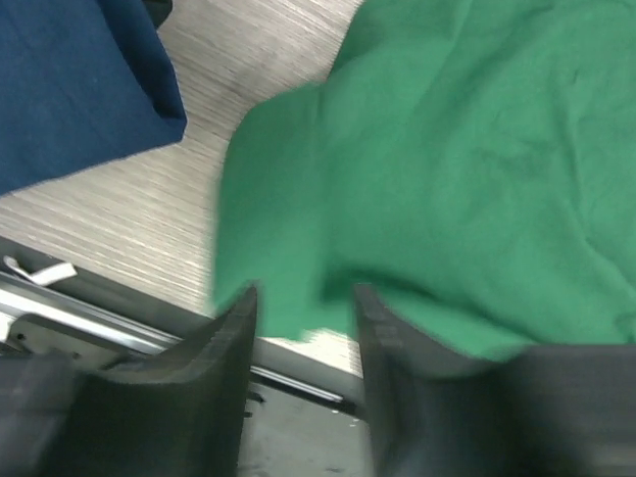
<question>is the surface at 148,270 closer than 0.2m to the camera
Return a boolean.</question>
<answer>false</answer>
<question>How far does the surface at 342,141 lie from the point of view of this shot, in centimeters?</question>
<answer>27.3cm</answer>
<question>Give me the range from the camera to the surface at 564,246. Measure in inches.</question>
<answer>12.3in</answer>
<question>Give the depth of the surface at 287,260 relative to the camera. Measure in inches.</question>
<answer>11.3in</answer>
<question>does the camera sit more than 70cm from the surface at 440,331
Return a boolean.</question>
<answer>false</answer>
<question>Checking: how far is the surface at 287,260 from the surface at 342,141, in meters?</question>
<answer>0.092m</answer>
